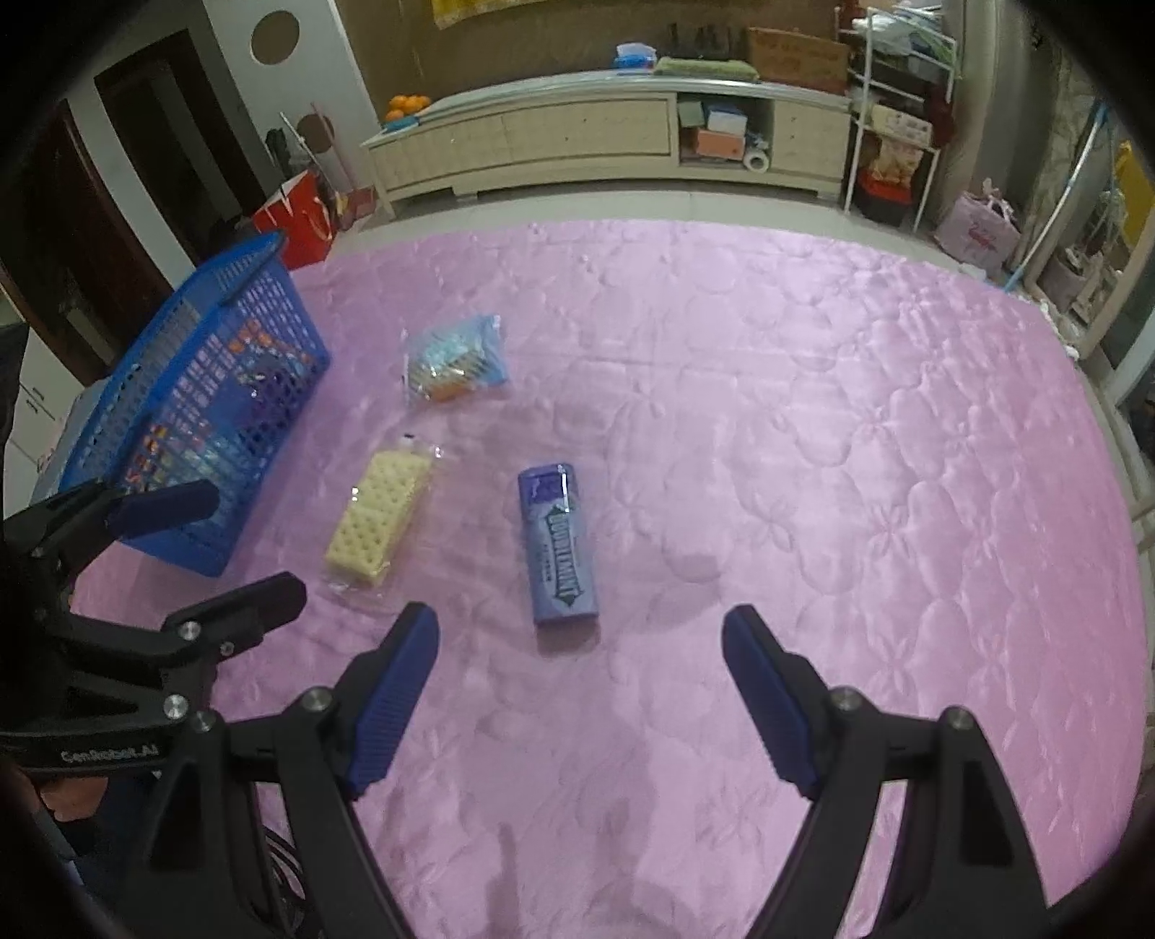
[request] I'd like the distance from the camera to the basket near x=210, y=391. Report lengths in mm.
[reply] 207 millimetres
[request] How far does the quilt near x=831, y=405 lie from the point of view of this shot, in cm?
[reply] 24.0 centimetres
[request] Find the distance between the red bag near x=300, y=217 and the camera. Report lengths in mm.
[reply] 1185 millimetres
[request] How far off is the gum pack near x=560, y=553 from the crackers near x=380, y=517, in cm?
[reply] 10.8 centimetres
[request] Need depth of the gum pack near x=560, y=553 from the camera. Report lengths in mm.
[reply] 201 millimetres
